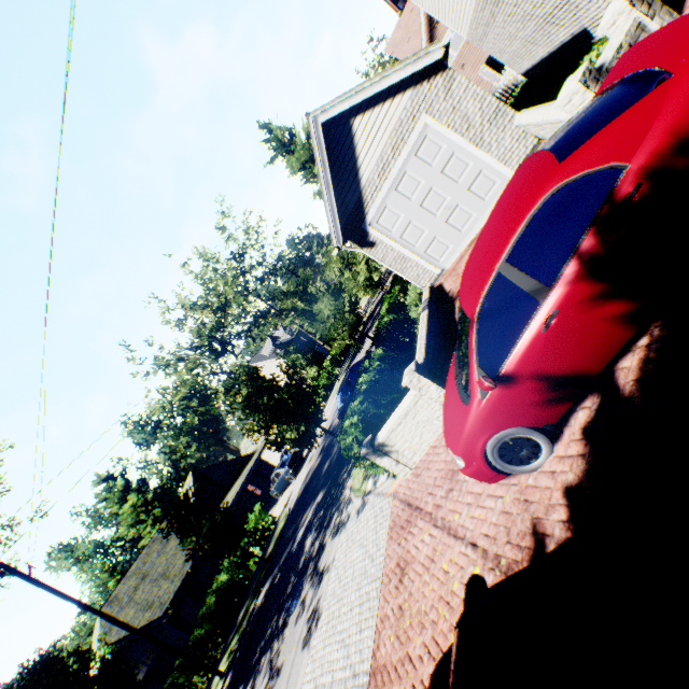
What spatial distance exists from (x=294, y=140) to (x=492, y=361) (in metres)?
25.4

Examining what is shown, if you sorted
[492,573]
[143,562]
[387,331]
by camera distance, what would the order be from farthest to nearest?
1. [143,562]
2. [387,331]
3. [492,573]

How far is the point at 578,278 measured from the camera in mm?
3014

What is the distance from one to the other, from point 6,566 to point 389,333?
1836 centimetres

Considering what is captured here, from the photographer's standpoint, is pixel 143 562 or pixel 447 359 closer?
pixel 447 359

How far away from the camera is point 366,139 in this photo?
998 centimetres

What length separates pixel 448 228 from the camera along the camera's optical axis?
35.3 ft

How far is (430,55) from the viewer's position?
8320 mm

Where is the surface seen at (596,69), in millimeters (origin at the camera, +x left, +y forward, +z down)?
(-3564, 4863, -3883)

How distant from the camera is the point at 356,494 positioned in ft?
37.9

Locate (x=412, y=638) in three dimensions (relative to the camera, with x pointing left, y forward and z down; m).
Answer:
(-1.04, 5.27, 4.50)

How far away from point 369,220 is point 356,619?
10640 millimetres

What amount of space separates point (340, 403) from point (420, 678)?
12566mm

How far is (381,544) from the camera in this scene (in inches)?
329

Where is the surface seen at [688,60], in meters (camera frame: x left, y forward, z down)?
(-2.39, 2.40, -1.97)

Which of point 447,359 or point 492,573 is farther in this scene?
point 447,359

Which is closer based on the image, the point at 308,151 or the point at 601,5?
the point at 601,5

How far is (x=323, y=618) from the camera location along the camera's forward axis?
8977mm

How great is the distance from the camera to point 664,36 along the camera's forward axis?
2.78 metres

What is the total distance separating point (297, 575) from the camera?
42.5 ft

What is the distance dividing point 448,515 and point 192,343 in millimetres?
28239

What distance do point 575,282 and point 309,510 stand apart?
16.6 m

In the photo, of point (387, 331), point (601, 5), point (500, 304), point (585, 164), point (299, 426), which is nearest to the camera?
point (585, 164)
